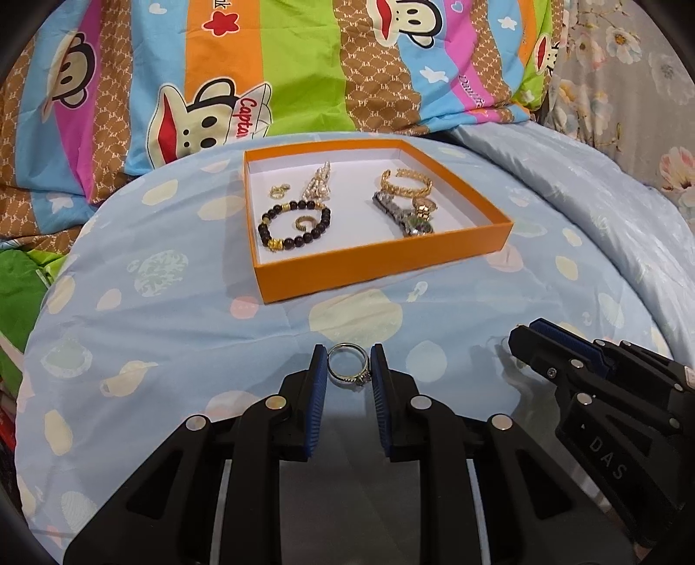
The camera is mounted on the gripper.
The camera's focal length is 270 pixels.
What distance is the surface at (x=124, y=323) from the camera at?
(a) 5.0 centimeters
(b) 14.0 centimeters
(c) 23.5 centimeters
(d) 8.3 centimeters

b

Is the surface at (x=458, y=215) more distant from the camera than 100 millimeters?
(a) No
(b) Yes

b

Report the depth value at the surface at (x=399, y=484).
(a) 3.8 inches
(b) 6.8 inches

a

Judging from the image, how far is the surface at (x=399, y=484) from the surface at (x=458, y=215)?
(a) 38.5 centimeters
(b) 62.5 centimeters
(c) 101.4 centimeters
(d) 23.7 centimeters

d

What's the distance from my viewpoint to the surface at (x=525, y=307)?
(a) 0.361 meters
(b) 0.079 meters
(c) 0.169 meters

c

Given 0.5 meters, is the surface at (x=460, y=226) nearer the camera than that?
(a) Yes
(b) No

a

